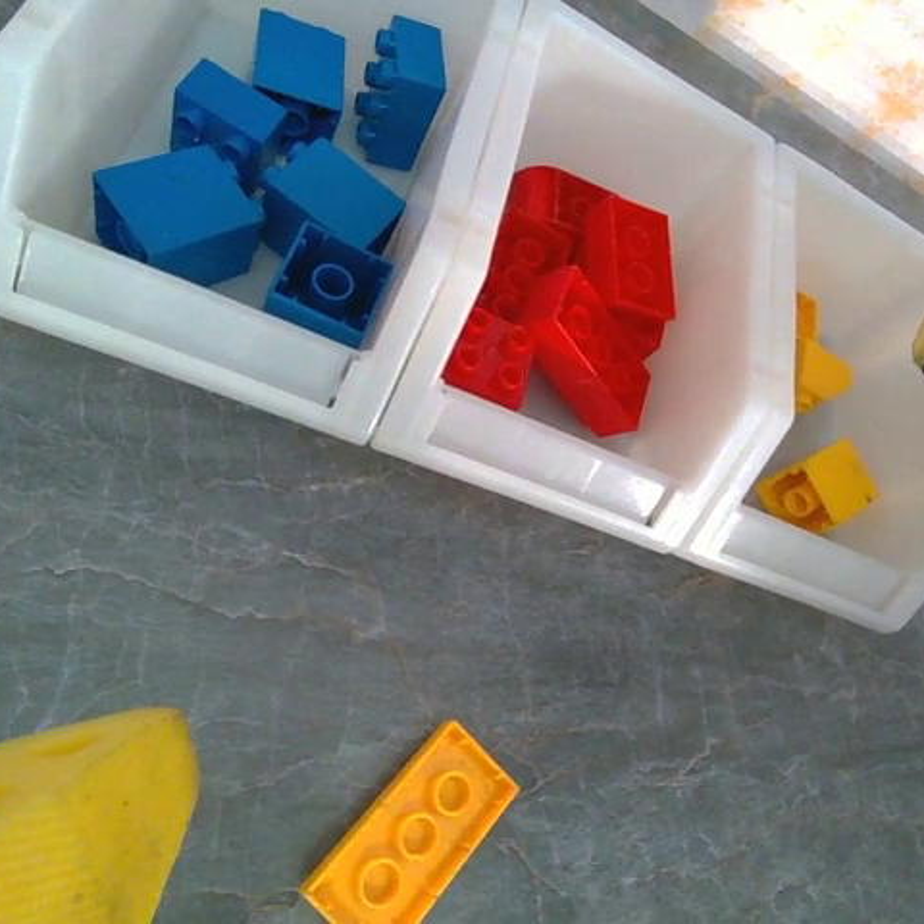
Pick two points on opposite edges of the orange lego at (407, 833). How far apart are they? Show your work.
True span ≈ 3.3 cm
Opposite edges: (374, 805), (456, 875)
Span in the image = √((456 - 374)² + (875 - 805)²) = 108 px
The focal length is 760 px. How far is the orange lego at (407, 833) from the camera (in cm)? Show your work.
Depth = focal length · true span / span in the image = 760 · 3.3 / 108 = 23.2 cm
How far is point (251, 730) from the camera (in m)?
0.226
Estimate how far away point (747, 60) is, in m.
0.498
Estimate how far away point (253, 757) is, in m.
0.224
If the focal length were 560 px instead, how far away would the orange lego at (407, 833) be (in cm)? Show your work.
Depth = focal length · true span / span in the image = 560 · 3.3 / 108 = 17.1 cm
